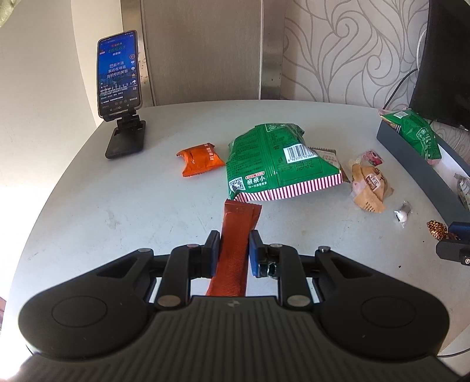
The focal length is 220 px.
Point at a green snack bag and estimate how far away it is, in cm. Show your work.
Pixel: (276, 159)
Edges: (226, 165), (322, 157)
Apparent size = sqrt((322 - 226)^2 + (165 - 157)^2) = 96 px
Physical size: about 9.8 cm
Depth = focal length * physical size / apparent size = 220 * 9.8 / 96 = 22.5 cm
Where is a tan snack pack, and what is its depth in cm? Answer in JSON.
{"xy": [369, 188], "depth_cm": 20.7}
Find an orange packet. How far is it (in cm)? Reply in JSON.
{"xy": [200, 159], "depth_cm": 27.0}
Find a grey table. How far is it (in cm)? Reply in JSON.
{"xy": [117, 206], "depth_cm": 23.8}
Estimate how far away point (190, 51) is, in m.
0.455
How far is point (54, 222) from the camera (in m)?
0.213
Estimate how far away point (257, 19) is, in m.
0.404
